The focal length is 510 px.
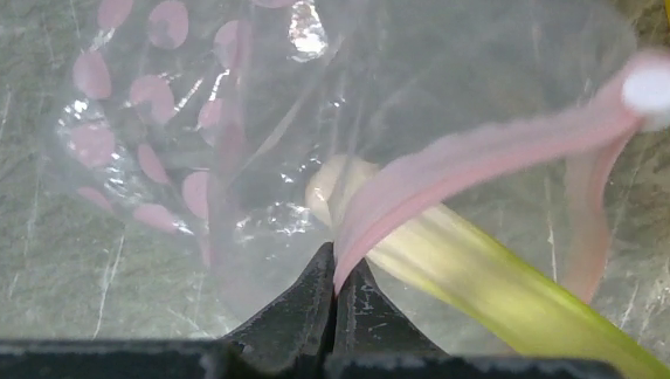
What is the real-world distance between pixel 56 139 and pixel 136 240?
92 millimetres

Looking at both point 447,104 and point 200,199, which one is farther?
point 200,199

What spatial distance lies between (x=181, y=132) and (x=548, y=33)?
26.1 cm

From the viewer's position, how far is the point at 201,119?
36.0 centimetres

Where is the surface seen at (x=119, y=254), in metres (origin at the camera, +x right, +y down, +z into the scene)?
(-0.155, 0.047, 0.374)

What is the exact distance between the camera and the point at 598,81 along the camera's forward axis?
0.33m

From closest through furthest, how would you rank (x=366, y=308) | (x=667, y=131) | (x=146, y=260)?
(x=366, y=308)
(x=667, y=131)
(x=146, y=260)

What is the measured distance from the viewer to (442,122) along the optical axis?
342 millimetres

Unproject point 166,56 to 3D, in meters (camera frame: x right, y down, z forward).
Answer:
(-0.117, -0.093, 0.360)

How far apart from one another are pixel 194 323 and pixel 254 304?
4.7cm

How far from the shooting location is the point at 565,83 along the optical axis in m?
0.33

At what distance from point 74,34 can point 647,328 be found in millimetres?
452

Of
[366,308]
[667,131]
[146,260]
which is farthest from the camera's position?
[146,260]

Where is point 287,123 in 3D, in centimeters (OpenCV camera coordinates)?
(-3.3, -4.6, 35.4)

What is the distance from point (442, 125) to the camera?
13.45 inches

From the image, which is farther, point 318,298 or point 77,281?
point 77,281

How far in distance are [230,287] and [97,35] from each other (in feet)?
0.66

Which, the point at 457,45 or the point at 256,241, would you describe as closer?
the point at 457,45

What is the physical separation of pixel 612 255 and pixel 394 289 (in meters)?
0.15

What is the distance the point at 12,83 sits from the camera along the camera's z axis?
374mm

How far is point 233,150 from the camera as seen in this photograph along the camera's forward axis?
359 mm

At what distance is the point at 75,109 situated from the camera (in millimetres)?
370

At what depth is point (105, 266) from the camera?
376 mm
